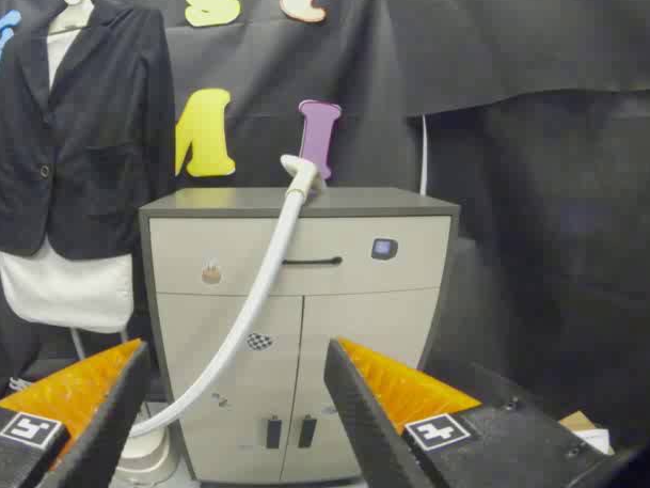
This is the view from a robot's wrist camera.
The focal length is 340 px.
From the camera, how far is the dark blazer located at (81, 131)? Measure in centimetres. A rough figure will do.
49 cm

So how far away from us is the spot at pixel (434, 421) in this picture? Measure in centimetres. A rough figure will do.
8 cm

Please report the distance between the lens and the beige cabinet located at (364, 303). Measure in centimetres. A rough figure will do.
59 cm

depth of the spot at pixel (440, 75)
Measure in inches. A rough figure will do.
32 in

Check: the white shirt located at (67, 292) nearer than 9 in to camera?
nope

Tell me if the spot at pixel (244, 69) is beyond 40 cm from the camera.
yep

